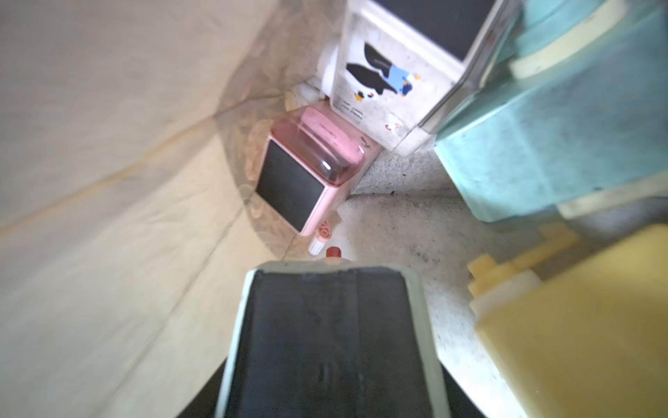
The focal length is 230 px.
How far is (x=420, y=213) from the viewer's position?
0.585 feet

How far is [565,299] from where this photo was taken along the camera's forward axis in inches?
3.87

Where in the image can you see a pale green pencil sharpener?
[332,325]

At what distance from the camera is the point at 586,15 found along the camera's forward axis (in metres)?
0.081

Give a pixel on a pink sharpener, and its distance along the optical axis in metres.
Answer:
(307, 170), 0.137 metres

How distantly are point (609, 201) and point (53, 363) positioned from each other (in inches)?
8.04

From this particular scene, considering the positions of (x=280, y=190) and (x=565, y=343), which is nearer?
(x=565, y=343)

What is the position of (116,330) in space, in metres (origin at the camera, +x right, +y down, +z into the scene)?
(-0.078, 0.042, 0.084)

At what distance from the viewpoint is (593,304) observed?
93 millimetres

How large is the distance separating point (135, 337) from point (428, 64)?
14.6 centimetres

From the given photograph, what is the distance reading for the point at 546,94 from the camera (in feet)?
0.290

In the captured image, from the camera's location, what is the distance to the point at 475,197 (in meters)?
0.119

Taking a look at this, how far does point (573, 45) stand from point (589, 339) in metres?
0.104

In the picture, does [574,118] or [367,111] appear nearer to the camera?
[574,118]

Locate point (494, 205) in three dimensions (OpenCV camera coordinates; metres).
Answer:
(0.081, 0.000, 0.116)

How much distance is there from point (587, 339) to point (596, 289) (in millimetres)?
19

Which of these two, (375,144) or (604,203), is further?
(375,144)

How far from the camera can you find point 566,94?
86 millimetres

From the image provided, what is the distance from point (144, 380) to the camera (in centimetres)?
8.9
